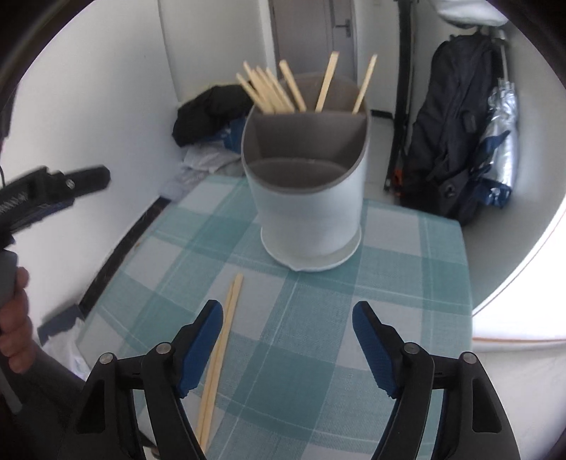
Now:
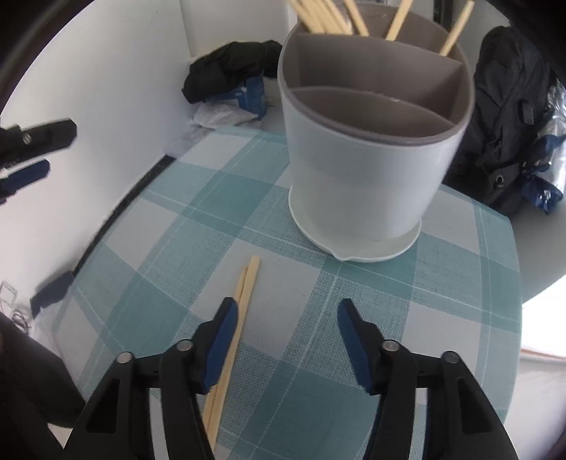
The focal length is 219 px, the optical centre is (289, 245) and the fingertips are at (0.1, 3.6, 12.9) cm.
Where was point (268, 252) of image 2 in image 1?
[248, 270]
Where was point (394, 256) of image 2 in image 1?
[337, 264]
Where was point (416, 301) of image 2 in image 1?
[358, 296]
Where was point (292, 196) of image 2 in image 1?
[262, 231]
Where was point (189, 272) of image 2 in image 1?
[194, 288]
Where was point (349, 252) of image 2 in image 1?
[302, 265]
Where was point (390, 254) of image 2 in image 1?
[332, 263]
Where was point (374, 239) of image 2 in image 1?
[317, 254]
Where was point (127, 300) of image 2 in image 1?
[147, 311]
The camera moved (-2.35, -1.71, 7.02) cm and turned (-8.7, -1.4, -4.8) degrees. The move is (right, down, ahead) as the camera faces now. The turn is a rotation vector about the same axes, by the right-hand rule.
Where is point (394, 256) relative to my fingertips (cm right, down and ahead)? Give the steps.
Same point in image 1: (337, 264)
Lens distortion: too large to triangulate
Depth by eye ≈ 14.5 cm
Right of the camera ≈ 7.7 cm
Down from the camera ≈ 0.7 cm
Offset = (right, down, depth) - fingertips = (7.7, 0.7, 14.5) - (0.1, 3.6, 12.9) = (7.6, -2.9, 1.6) cm
Between the fingers? no
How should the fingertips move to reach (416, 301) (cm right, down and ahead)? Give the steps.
Same point in image 1: (358, 296)
Lens distortion: too large to triangulate
Depth by eye ≈ 13.9 cm
Right of the camera ≈ 9.4 cm
Down from the camera ≈ 4.1 cm
Offset = (right, down, depth) - fingertips = (9.4, 4.1, 13.9) - (0.1, 3.6, 12.9) = (9.3, 0.5, 1.0) cm
Between the fingers? no
